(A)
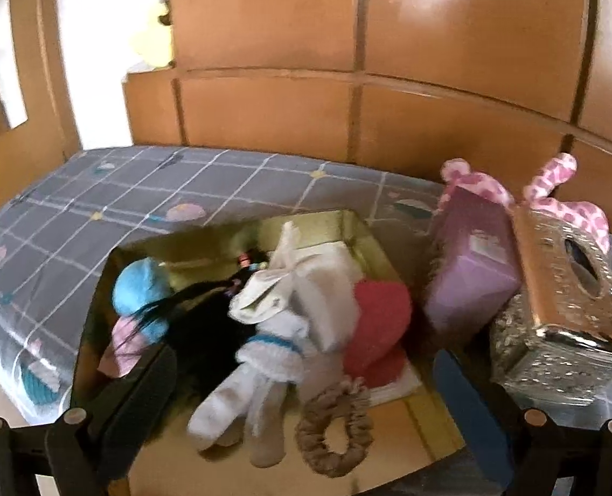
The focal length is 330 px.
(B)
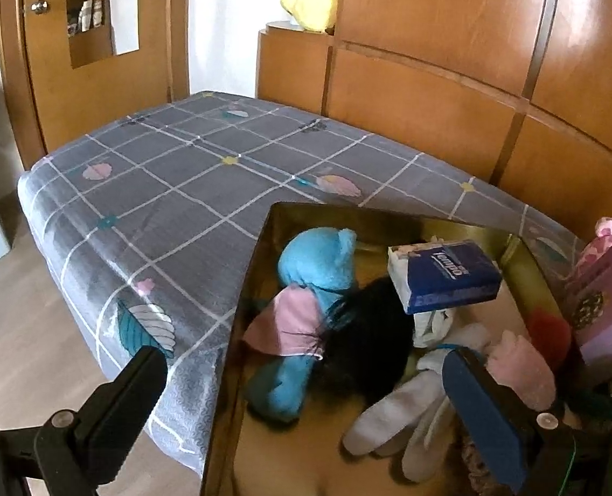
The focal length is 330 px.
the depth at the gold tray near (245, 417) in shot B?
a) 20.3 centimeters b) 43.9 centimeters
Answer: a) 20.3 centimeters
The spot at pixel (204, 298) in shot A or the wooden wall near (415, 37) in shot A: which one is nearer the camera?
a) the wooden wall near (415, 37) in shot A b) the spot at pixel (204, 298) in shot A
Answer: b) the spot at pixel (204, 298) in shot A
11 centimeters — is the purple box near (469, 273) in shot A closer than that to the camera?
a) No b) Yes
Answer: a) No
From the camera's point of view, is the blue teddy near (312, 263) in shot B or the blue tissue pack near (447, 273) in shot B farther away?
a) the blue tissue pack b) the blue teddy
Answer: b) the blue teddy
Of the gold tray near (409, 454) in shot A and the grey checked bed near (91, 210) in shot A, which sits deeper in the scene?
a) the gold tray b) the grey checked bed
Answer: b) the grey checked bed
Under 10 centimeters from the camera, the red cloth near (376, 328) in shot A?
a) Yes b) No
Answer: b) No
